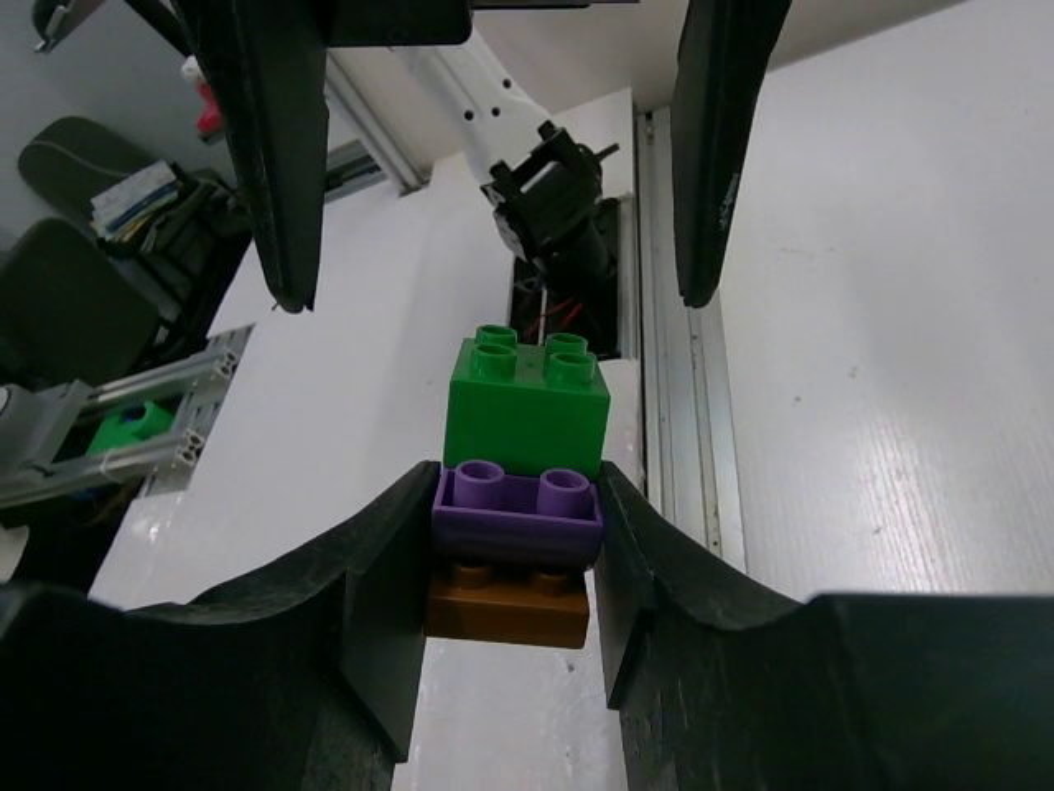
The green brick near (529, 407): how wide? 3.1 centimetres.
distance the purple brick near (499, 518) and the brown lego near (478, 602) 1.8 centimetres.
In this picture, how far from the camera is the green brick near (529, 407)? 12.7 centimetres.
Depth reading at the purple brick near (499, 518)? 11.8 centimetres.
